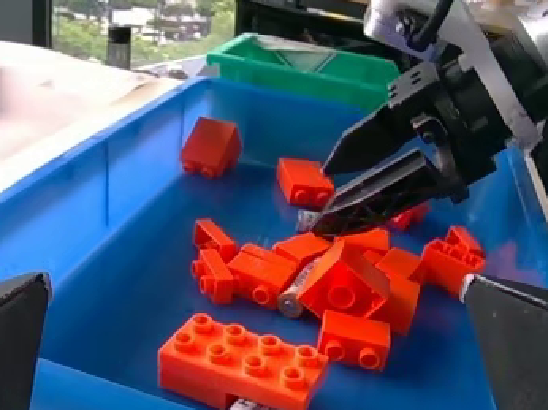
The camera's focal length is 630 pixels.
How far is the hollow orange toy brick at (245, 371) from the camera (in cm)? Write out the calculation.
Physical span ≈ 6.0 cm
Edges: (162, 347), (314, 392)
Span in pixels = √((314 − 162)² + (392 − 347)²) = 159 px
Distance = focal length × physical span / span in pixels = 630 × 6.0 / 159 = 23.8 cm
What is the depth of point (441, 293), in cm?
33.5
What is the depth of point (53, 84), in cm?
60.8
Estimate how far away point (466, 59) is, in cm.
29.8
